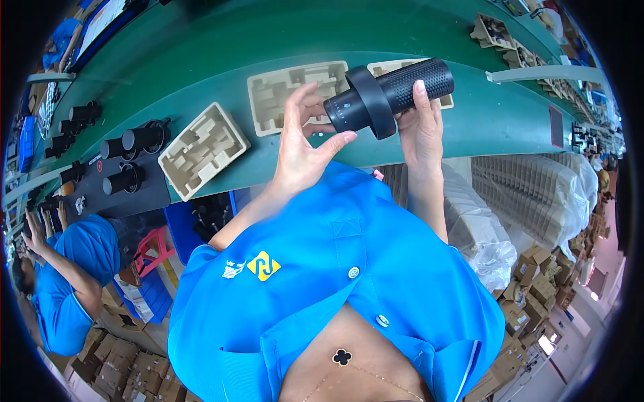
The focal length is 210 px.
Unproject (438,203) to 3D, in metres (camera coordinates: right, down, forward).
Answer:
(0.184, -0.002, 0.276)

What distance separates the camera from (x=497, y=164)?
1053 millimetres

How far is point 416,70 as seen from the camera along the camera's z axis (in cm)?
19.0

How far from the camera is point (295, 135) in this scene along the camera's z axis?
225mm

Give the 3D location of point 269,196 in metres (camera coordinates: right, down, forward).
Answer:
(-0.064, -0.011, 0.267)

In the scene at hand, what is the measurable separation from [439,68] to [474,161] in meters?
1.611

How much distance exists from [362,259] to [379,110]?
156 mm

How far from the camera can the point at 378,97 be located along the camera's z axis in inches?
7.58

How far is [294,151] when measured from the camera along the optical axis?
23.0 centimetres

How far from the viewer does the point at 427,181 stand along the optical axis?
0.854ft

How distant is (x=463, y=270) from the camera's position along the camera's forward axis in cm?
17.6

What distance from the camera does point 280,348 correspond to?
10.5cm

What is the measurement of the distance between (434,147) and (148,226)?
114.2cm

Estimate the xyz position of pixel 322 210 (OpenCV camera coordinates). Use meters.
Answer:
(0.005, 0.006, 0.211)

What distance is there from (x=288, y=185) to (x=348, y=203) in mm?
75

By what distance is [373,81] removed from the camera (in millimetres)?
192

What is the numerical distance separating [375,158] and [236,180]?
0.409 m

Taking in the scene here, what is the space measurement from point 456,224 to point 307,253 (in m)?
0.552
